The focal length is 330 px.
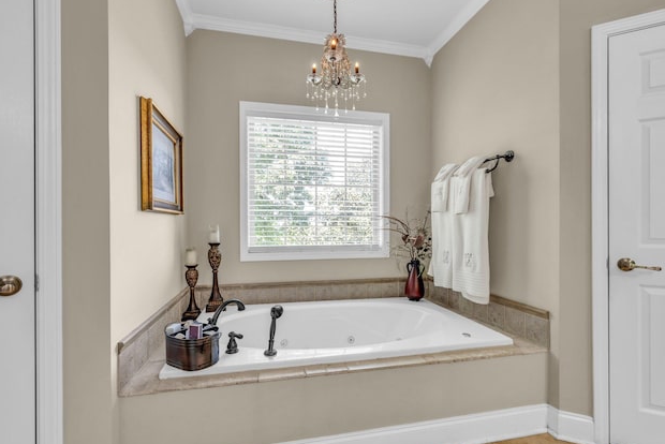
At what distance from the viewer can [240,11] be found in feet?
7.85

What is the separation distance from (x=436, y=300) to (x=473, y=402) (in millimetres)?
1143

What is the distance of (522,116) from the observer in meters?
1.98

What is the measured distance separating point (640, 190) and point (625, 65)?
63cm

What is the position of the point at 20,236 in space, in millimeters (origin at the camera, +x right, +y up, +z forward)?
(-1112, -52, 1152)

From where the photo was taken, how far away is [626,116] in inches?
64.8

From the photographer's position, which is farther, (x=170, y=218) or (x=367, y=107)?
(x=367, y=107)

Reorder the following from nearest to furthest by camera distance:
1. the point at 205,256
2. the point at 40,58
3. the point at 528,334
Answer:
the point at 40,58, the point at 528,334, the point at 205,256

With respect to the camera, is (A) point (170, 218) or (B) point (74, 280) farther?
(A) point (170, 218)

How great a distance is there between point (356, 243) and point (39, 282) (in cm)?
207

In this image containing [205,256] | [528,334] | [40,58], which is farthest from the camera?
[205,256]

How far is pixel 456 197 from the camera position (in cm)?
228

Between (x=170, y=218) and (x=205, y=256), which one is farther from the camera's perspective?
(x=205, y=256)

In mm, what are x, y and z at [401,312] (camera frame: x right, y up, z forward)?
(543, -713, 2553)

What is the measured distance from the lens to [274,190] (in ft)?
8.62

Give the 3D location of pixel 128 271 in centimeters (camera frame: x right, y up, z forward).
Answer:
(-88, -22, 140)

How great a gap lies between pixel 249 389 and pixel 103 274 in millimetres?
771

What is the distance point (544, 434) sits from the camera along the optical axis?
175cm

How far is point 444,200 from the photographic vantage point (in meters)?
2.40

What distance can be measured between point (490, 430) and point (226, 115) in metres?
2.67

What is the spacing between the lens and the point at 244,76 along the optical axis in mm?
2556

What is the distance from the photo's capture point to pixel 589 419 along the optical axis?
1685 mm

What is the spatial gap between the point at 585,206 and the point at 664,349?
76 cm
